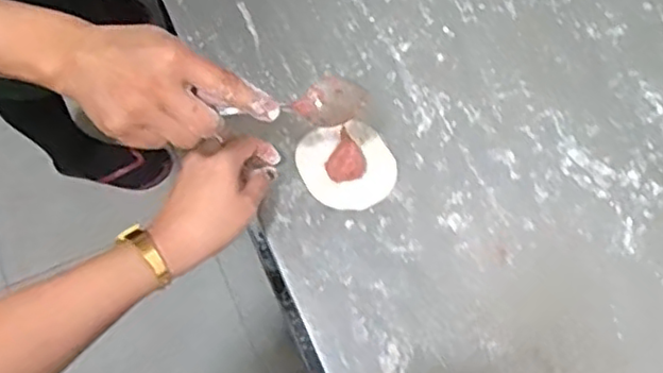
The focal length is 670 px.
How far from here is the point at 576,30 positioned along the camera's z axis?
66.4cm

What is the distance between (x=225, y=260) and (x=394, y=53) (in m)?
0.75

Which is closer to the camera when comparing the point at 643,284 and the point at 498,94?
the point at 643,284

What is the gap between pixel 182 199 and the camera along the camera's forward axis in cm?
49.6

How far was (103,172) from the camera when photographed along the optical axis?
138.7cm

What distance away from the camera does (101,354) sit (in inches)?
48.83

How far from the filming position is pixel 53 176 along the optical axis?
138.4cm

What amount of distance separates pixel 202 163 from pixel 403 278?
0.19 m

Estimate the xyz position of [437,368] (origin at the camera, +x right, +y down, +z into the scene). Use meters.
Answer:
(0.084, 0.144, 0.539)

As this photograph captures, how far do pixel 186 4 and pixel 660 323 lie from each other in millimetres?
511

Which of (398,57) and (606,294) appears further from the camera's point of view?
(398,57)

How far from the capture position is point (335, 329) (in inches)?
21.76

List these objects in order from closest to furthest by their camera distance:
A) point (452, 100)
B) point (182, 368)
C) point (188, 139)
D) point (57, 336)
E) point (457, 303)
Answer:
point (57, 336), point (188, 139), point (457, 303), point (452, 100), point (182, 368)

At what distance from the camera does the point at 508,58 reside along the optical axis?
2.134ft

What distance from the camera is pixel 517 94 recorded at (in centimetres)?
63.6

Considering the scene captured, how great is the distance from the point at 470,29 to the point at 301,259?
288mm

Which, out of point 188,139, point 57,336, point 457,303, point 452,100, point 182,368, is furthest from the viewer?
point 182,368

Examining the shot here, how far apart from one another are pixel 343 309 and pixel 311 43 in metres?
0.26

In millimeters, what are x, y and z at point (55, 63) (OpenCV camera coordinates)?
(-189, -85, 464)

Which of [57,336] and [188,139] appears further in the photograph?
[188,139]

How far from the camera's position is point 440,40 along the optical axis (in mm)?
657

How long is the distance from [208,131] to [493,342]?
0.28 meters

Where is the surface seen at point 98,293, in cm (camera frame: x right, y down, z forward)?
(-14.7, 6.8, 43.3)
